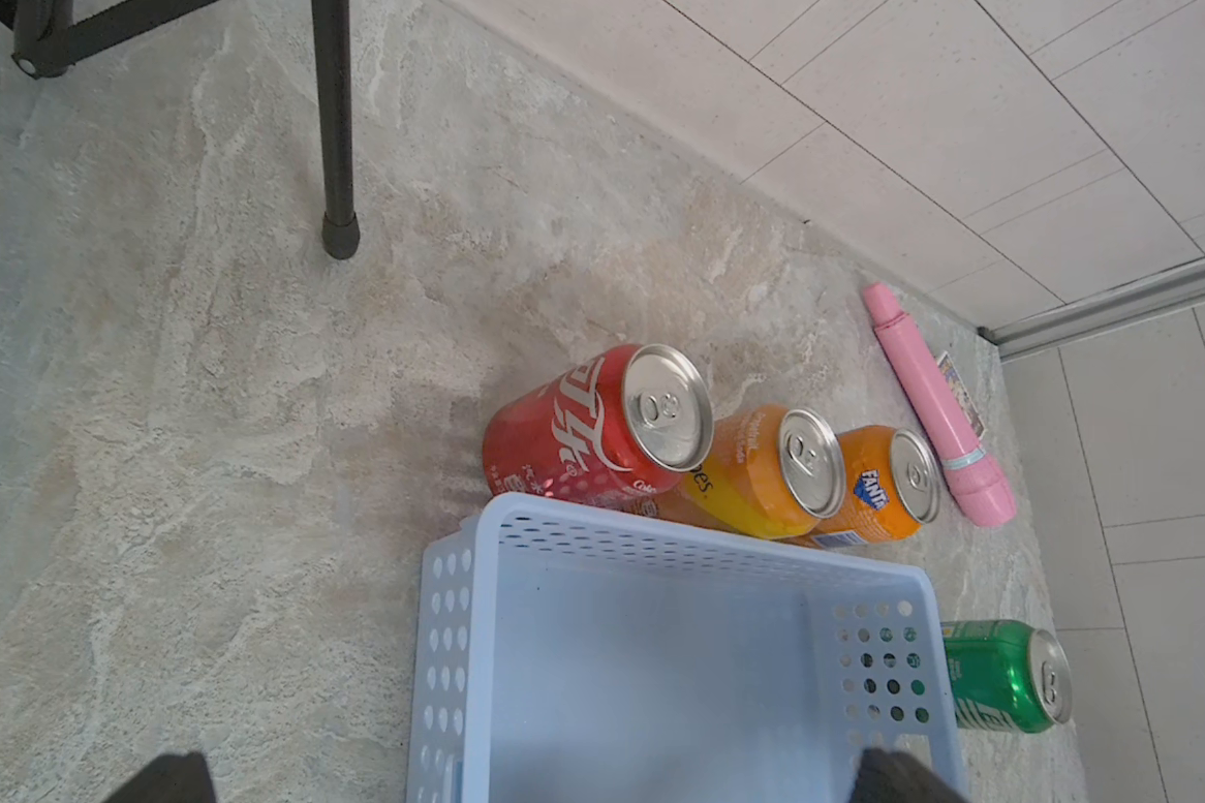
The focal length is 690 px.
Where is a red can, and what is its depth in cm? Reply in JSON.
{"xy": [603, 439], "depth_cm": 29.1}
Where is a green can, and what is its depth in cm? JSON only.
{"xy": [1010, 663], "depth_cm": 42.0}
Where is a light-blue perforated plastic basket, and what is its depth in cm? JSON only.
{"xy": [665, 676], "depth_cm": 39.5}
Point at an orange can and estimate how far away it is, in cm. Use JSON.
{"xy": [892, 465], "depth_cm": 38.7}
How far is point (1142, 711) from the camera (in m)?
0.674
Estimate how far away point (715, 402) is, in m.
0.492
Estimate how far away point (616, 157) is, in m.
0.499
